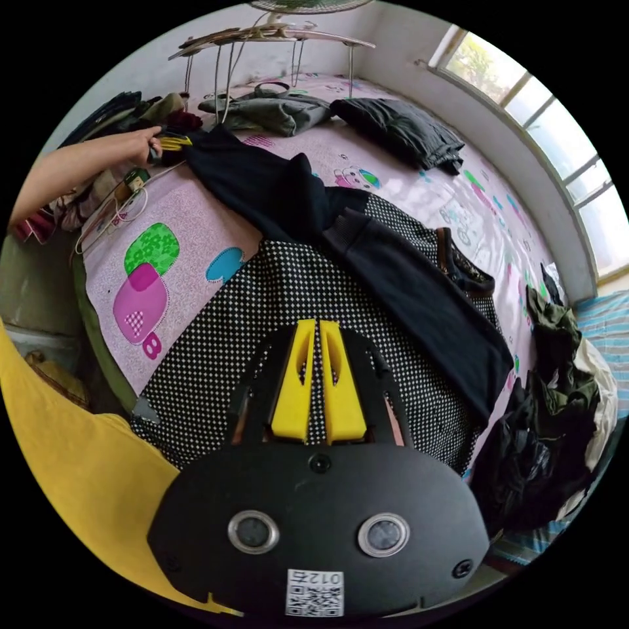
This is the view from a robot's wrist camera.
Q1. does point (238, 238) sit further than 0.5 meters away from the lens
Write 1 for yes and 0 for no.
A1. 0

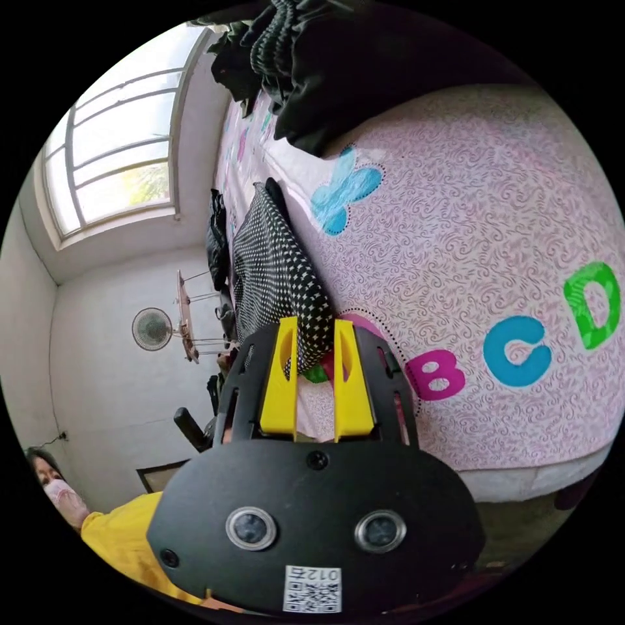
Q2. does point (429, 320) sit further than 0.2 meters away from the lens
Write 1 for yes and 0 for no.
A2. 0

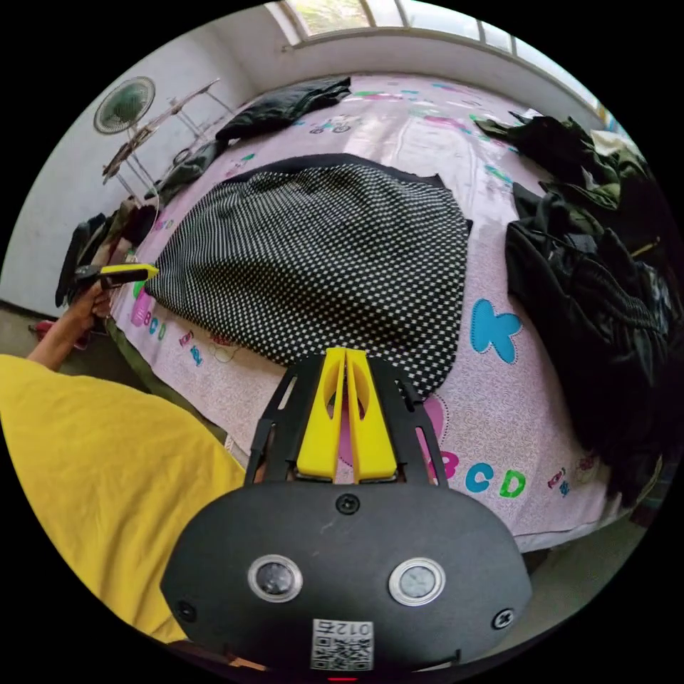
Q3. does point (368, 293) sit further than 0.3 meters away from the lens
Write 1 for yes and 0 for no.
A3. 0

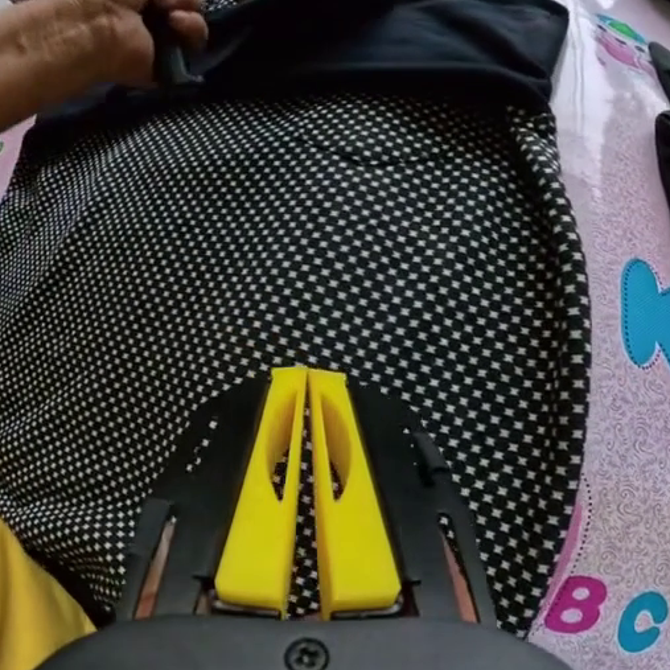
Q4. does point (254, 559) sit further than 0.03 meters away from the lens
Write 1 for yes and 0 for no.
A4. 1

